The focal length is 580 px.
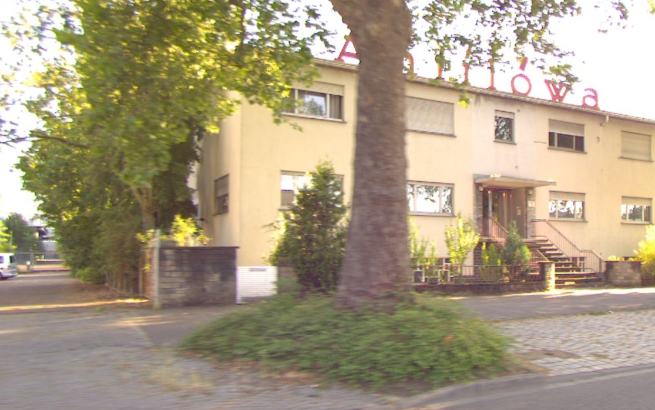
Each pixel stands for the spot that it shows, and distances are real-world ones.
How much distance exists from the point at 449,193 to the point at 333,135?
18.4 ft

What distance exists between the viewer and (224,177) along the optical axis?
21925 millimetres

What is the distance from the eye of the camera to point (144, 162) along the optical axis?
12.2m

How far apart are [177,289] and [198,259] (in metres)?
0.84

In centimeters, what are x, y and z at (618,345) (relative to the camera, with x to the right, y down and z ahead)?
(478, 221, 892)

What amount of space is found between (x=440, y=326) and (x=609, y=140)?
80.5ft

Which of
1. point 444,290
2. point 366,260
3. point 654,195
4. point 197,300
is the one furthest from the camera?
point 654,195

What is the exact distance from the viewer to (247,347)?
7952mm

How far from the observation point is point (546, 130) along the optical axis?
26.1 metres

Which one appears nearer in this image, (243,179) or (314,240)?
(314,240)

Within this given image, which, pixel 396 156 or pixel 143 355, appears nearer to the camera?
pixel 396 156

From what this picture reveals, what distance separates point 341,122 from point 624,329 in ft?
45.0

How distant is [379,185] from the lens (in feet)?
25.6

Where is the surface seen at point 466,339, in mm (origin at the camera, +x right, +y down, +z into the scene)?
(1706, 1581, 6892)

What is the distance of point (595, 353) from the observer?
8.23 metres

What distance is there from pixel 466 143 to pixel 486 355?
18.3m

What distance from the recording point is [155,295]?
14.3 meters

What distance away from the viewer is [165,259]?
561 inches

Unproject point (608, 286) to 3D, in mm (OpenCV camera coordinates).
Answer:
(10087, 2802, 19631)

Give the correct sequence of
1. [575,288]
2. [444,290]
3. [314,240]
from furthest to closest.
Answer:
[575,288] → [444,290] → [314,240]

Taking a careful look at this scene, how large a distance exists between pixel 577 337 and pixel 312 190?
8494mm

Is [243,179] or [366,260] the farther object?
[243,179]

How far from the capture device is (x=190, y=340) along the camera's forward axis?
29.8 ft
